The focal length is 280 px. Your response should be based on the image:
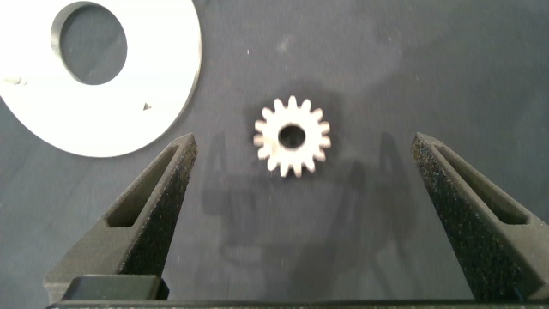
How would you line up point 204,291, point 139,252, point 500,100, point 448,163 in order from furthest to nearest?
1. point 204,291
2. point 500,100
3. point 448,163
4. point 139,252

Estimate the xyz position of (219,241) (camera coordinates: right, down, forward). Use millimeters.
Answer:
(-41, 60, 193)

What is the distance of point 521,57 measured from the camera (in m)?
0.162

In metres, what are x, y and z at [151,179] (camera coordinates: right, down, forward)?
(-0.045, 0.009, 0.097)

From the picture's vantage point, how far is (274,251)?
0.191 meters

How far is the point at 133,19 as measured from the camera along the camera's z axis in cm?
16.9

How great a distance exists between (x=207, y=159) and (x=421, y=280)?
0.165 m

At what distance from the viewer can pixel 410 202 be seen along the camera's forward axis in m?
0.180

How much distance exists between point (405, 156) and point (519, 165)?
6.9 centimetres

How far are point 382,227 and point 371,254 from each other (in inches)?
0.78

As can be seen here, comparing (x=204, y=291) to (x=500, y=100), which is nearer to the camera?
(x=500, y=100)

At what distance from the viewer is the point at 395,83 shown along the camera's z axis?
17.0cm

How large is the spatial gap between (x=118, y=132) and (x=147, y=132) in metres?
0.020

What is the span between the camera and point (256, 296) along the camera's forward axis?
19.7cm

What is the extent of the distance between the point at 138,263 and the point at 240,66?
0.435 ft

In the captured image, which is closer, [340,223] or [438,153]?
[438,153]

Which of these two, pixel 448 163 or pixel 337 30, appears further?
pixel 337 30

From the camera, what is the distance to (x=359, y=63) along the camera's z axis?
17.0 cm

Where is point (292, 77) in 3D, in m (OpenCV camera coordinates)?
(0.009, -0.048, 0.174)

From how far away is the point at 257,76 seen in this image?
0.576 feet

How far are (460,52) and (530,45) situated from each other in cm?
3.8

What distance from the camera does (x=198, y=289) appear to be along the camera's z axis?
20.0 cm

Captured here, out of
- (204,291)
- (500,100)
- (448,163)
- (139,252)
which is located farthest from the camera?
(204,291)
